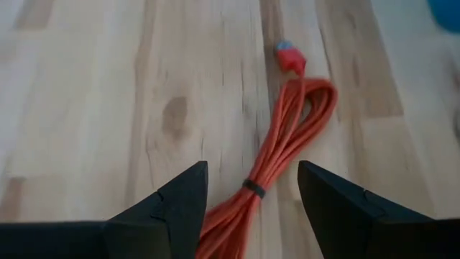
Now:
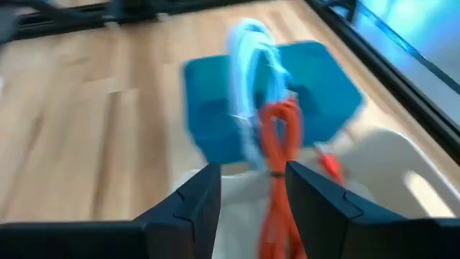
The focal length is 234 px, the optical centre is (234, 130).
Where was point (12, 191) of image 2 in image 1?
[146, 32]
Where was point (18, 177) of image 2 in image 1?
[149, 15]
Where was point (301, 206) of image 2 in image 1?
on the gripper
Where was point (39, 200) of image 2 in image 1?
[185, 48]
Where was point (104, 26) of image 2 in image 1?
out of view
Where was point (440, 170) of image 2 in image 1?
out of view
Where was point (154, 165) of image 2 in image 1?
[350, 23]
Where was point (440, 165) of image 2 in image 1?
out of view
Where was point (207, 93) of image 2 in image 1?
out of view
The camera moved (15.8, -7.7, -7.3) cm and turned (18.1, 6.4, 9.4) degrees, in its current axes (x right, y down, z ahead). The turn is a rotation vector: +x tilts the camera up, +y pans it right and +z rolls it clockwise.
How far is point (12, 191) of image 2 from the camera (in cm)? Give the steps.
In image 1: (146, 32)
Lens distortion: small
Without the rotation = (146, 32) rotated by (-18.1, -6.4, -9.4) degrees = (113, 125)
Shift in x = 113 - 12 = 101 px
Pixels from centre = 113 - 234 = -121 px
Depth = (focal length * move right - pixels from centre * move ahead) / shift = (234 * 15.8 - (-121) * (-7.3)) / 101 = (3697.2 - 883.3) / 101 = 2813.9 / 101 = 27.9 cm
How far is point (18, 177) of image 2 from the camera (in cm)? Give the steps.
In image 1: (149, 15)
Lens distortion: small
Without the rotation = (149, 15) rotated by (-18.1, -6.4, -9.4) degrees = (116, 110)
Shift in x = 116 - 18 = 98 px
Pixels from centre = 116 - 234 = -118 px
Depth = (focal length * move right - pixels from centre * move ahead) / shift = (234 * 15.8 - (-118) * (-7.3)) / 98 = (3697.2 - 861.4) / 98 = 2835.8 / 98 = 28.9 cm
